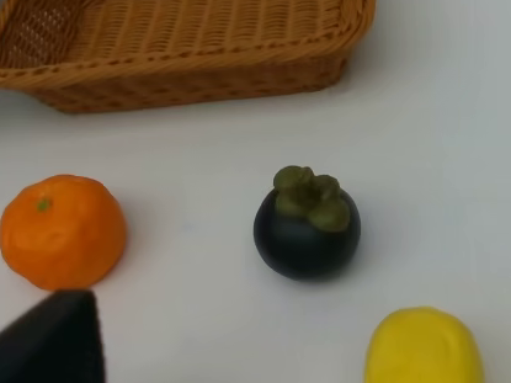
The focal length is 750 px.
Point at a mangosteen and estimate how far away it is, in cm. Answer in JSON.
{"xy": [305, 225], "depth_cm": 41.1}
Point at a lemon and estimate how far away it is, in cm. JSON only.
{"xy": [425, 367], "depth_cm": 33.4}
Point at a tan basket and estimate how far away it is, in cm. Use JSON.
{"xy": [181, 4], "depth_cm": 67.8}
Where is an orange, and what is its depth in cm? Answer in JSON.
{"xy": [63, 230], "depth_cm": 44.0}
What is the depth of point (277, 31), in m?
0.626
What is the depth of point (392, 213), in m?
0.472
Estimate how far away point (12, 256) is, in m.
0.442
